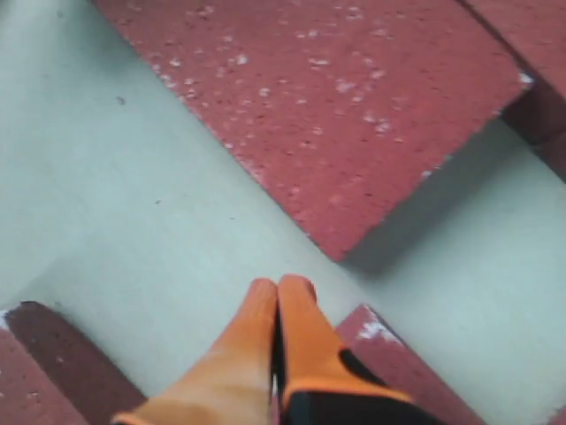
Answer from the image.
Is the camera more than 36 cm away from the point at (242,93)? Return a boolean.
false
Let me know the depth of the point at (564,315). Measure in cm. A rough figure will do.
23 cm
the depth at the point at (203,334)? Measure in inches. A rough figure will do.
9 in
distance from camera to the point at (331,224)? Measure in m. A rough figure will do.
0.19 m
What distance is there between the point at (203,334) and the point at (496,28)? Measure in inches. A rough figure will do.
8 in
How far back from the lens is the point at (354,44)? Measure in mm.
194 mm
